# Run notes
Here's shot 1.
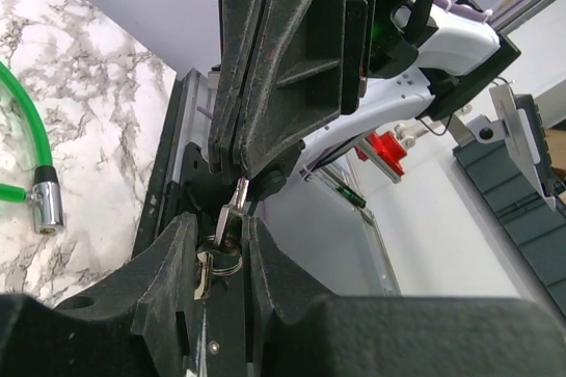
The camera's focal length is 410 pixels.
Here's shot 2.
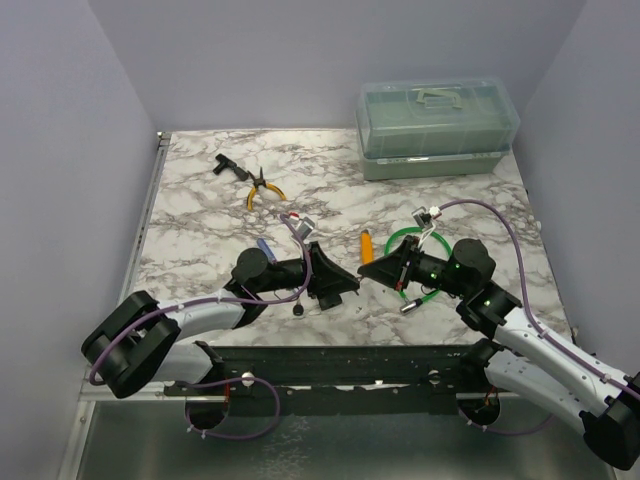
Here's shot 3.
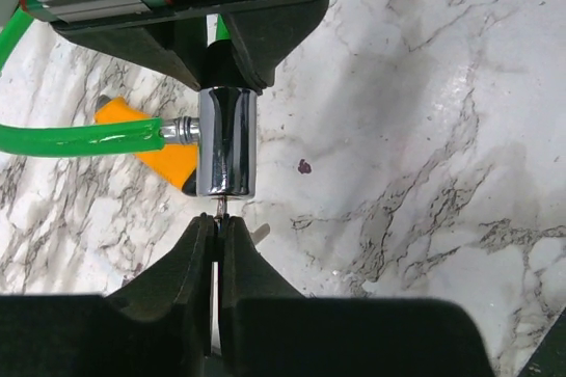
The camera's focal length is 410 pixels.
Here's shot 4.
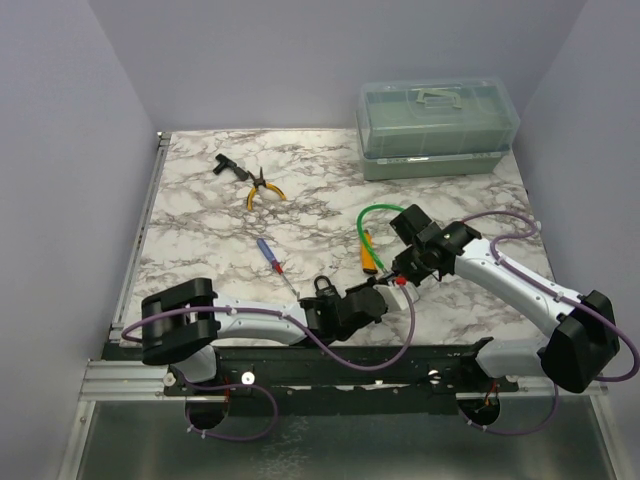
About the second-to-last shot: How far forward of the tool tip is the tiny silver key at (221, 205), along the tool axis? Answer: about 6 mm
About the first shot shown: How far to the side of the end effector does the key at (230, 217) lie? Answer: 4 mm right
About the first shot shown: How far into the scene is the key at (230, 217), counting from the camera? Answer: about 135 mm
